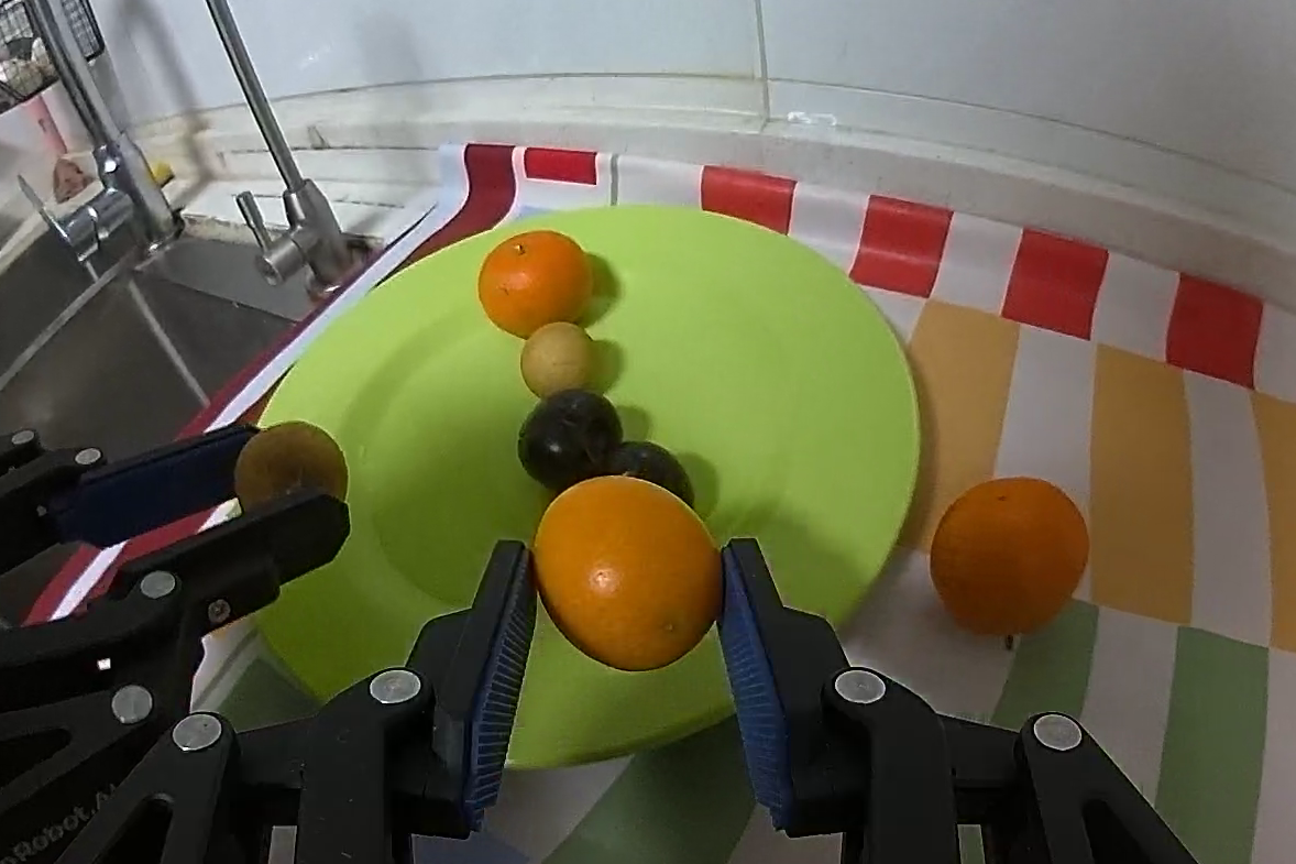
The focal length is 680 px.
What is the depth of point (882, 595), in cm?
16.0
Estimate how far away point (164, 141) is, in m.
0.525
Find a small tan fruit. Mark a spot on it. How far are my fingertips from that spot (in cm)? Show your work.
Where the fingertips would meet: at (630, 563), depth ≈ 12.9 cm
Small tan fruit: at (558, 357), depth ≈ 21.1 cm
Forward = object depth − fingertip depth = 21.1 − 12.9 = 8.2 cm
Right of the fingertips ≈ -2.2 cm
Down from the fingertips ≈ -4.2 cm
Straight-line distance = √(forward² + right² + down²) = √(8.2² + (-2.2)² + (-4.2)²) = 9.5 cm
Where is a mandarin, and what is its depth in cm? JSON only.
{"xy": [534, 282], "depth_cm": 23.2}
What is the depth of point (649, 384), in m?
0.223
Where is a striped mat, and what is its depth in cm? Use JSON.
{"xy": [1165, 413], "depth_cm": 17.8}
